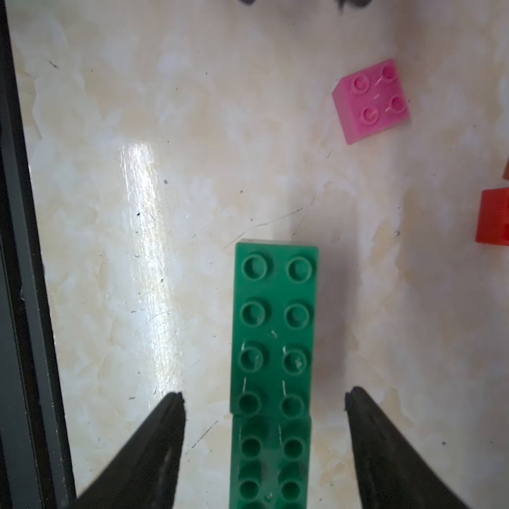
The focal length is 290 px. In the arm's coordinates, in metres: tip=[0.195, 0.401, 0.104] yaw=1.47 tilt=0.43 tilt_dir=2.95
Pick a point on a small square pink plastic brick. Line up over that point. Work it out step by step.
Small square pink plastic brick: pixel (370, 99)
Where the gripper would land: (267, 390)
Gap right in the image ≈ 0.058 m
Gap up in the image ≈ 0.124 m
Image right, in the arm's axes = (cos(yaw), sin(yaw)) = (cos(1.47), sin(1.47)) = (0.101, 0.995)
Image up, in the arm's axes = (-sin(yaw), cos(yaw)) = (-0.995, 0.101)
Move = gap right × image right + gap up × image up = 0.058 × (0.101, 0.995) + 0.124 × (-0.995, 0.101) = (-0.118, 0.070) m
Goal = tip + move = (0.195, 0.401) + (-0.118, 0.070) = (0.077, 0.471) m
Distance to move = √((-0.118)² + 0.070²) = 0.137 m
Lined up to begin with (within 0.02 m)? 0.137 ≥ 0.02, so no
